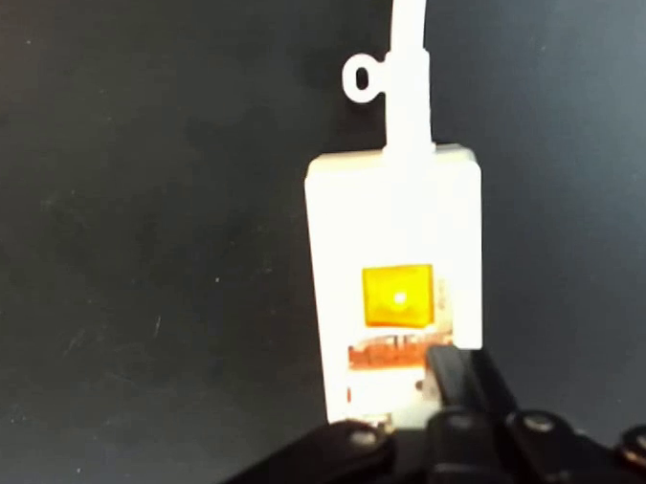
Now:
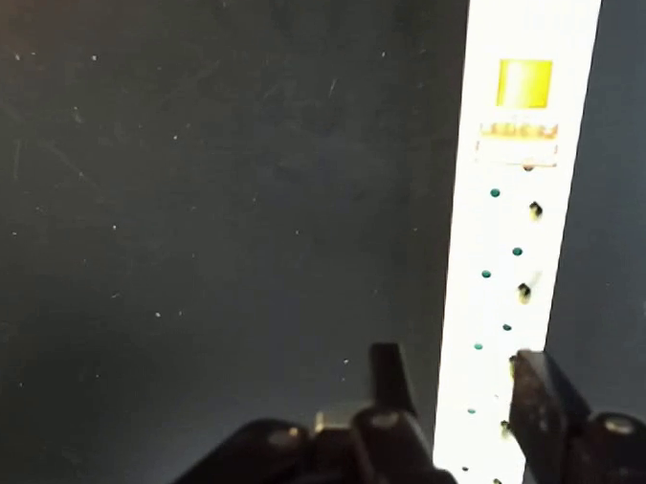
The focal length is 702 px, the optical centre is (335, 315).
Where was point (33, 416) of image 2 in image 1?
out of view
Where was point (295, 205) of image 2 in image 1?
[134, 470]
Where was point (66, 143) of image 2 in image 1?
out of view
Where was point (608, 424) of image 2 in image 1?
on the gripper
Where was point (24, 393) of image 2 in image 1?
out of view
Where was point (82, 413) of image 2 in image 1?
out of view
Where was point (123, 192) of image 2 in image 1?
out of view
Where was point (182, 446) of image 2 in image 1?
out of view
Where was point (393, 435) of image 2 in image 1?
on the gripper
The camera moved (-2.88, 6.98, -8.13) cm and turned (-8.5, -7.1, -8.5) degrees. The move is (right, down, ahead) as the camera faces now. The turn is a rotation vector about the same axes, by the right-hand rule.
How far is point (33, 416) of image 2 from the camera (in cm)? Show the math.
Match in image 1: out of view, so can't triangulate
Estimated depth ≈ 51.5 cm
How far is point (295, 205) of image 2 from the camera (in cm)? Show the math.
Match in image 1: (134, 470)
Lens distortion: small
Corrected for the turn = (134, 470) rotated by (8.5, 7.1, 8.5) degrees = (216, 337)
Disparity in y = 337 - 205 = 132 px
Pixels from centre = 337 - 315 = 22 px
Depth = (focal length · move down - pixels from centre · move ahead) / disparity = (702 · 6.98 - 22 · (-8.13)) / 132 = (4899.96 - (-178.86)) / 132 = 5078.82 / 132 = 38.5 cm
